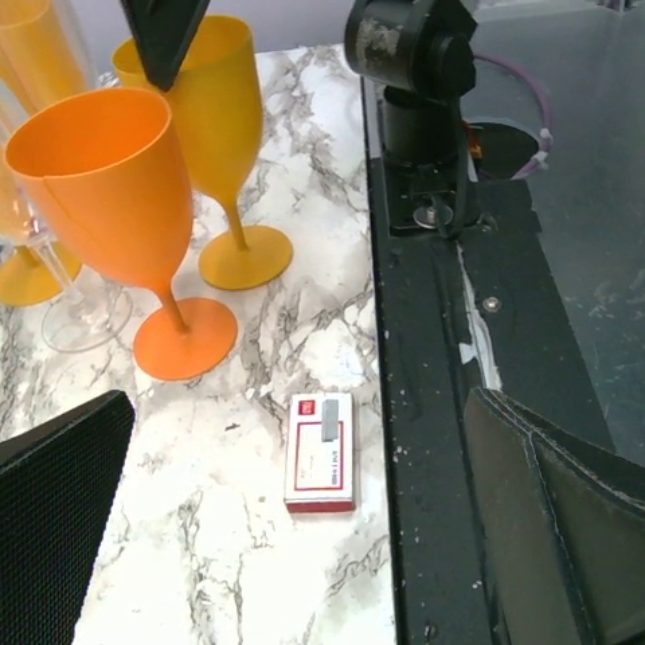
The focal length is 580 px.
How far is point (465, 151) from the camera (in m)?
0.46
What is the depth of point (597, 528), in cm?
8.0
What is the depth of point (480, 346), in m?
0.38
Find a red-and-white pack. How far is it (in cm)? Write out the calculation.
Position in the image: (321, 430)
Endpoints: (319, 394), (319, 511)
Apparent size = 511 - 394 = 117 px
True size ≈ 6.9 cm
Depth = focal length * true size / apparent size = 580 * 6.9 / 117 = 34.2 cm
